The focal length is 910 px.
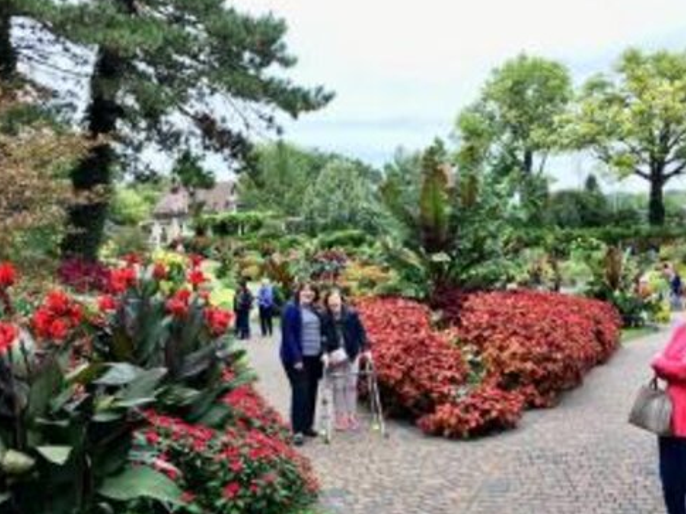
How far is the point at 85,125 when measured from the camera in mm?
20300

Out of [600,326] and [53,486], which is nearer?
[53,486]

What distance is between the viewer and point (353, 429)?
1039 centimetres

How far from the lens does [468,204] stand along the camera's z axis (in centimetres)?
1449

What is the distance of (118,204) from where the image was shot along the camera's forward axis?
230 ft

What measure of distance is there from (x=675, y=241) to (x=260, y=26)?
34.5 m

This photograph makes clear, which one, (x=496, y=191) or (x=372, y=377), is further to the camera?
(x=496, y=191)

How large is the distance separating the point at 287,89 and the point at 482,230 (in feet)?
19.4

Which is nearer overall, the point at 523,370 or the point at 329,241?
the point at 523,370

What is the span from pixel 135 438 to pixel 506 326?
8.07 m

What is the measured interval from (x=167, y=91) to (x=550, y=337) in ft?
29.8

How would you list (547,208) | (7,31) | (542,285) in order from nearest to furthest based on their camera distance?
(7,31), (542,285), (547,208)

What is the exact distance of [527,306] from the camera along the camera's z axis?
532 inches

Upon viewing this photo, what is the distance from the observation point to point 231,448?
5.92 meters

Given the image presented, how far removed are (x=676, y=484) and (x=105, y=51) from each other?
1459cm

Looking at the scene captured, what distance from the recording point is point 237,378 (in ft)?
23.5

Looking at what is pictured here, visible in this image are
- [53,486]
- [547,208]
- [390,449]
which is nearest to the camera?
[53,486]

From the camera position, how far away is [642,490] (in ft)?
24.7

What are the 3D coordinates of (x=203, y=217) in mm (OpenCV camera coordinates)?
(-8614, -2432, 56315)

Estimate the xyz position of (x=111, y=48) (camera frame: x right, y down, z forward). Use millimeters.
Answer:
(-3987, -3579, 15877)

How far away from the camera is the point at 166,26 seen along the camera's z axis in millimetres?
16913

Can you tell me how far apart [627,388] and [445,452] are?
16.1 feet

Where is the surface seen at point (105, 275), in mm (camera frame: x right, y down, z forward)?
(-4852, 382, 18622)
